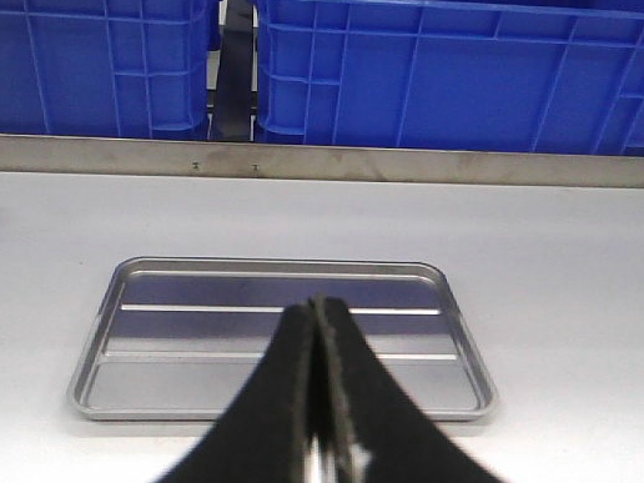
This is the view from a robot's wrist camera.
The tray near (184,333) lies ahead of the gripper tips, along the gripper axis, by 9.1 in.
To grasp the tray near (184,333), the jaws have to slide left.
